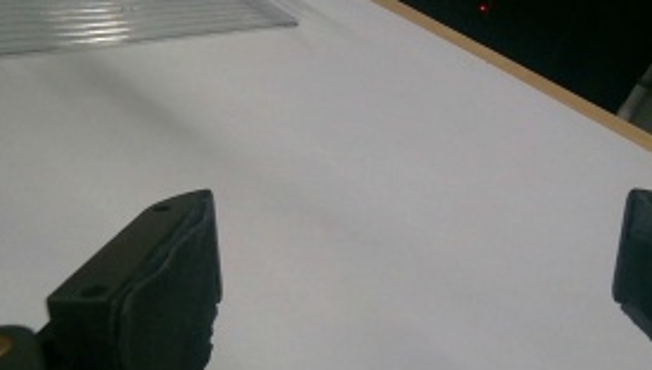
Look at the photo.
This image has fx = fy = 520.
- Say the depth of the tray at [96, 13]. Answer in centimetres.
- About 35.9 cm
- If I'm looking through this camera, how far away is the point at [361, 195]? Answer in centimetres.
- About 26.4 cm
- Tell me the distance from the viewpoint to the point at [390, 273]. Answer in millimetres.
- About 224 mm
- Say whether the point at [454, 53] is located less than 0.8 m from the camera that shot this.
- Yes
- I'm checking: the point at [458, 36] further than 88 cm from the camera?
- No
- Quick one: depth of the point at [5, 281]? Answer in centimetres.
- About 18.5 cm
